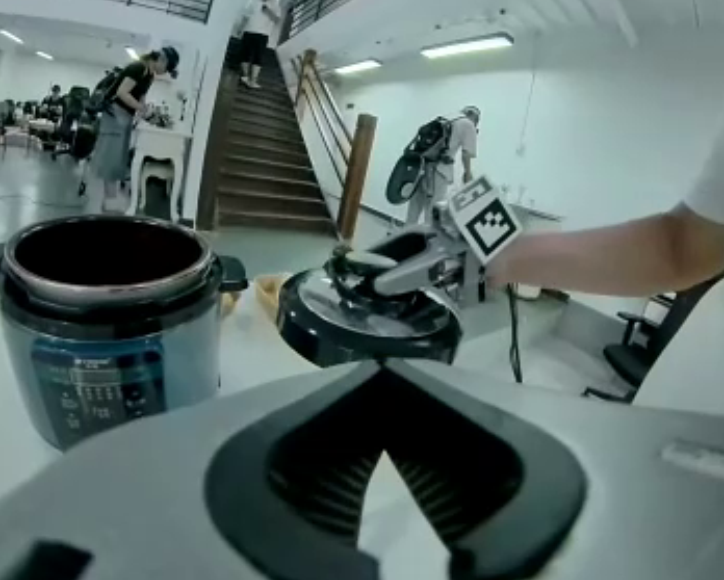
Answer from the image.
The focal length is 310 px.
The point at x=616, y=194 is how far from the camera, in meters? 2.128 meters.
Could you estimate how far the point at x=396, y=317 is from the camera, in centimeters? 38.4 centimeters.
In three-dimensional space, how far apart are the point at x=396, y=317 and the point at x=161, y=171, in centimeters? 283.2 centimeters.
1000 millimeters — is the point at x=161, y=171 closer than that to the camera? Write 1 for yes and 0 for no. 0
